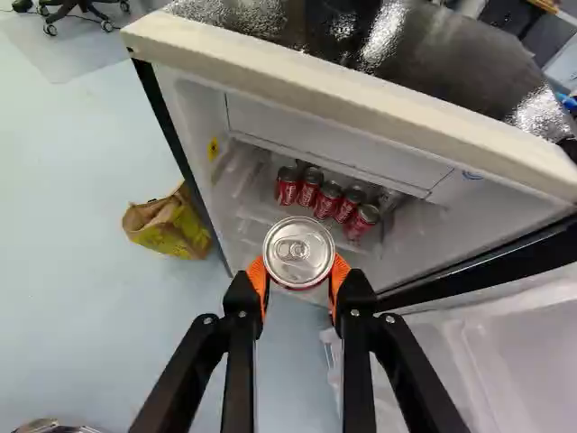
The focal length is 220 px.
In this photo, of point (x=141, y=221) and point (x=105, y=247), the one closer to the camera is point (x=141, y=221).
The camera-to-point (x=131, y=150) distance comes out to one hundred six centimetres.
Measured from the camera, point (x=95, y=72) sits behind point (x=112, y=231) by forty-four centimetres.
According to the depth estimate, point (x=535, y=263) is twenty-two centimetres from the camera.
